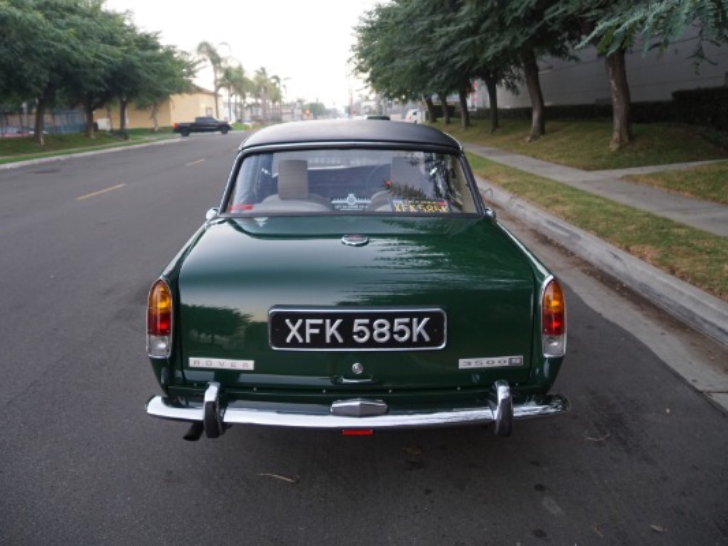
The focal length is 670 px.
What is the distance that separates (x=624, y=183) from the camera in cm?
1305

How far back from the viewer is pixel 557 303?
118 inches

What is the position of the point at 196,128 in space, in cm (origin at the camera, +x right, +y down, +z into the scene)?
(-1583, -1357, 6230)

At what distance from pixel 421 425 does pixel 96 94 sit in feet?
154

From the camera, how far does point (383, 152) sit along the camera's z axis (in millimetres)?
4199

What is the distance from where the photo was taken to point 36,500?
9.70ft

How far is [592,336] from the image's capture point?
203 inches

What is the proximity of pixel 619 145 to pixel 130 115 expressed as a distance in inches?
2704

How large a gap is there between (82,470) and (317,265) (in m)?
1.55

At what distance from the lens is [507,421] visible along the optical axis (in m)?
2.79

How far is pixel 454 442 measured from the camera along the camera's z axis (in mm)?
3509

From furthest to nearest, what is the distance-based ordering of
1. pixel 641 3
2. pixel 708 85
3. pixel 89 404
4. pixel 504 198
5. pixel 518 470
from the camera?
1. pixel 708 85
2. pixel 504 198
3. pixel 641 3
4. pixel 89 404
5. pixel 518 470

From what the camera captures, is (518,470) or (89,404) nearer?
(518,470)

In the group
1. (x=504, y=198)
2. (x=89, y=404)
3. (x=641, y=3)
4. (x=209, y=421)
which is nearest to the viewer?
(x=209, y=421)

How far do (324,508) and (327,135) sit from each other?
2.33m

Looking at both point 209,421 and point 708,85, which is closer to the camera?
point 209,421

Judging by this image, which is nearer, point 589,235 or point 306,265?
point 306,265

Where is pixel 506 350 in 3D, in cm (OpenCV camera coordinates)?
(62, 34, 293)

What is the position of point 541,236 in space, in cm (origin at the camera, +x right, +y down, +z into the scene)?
(242, -49, 913)

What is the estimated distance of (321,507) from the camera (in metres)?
2.94

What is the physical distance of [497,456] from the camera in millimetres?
3381

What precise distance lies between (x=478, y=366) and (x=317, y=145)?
1906mm

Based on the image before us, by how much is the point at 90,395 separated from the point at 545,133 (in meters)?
22.5
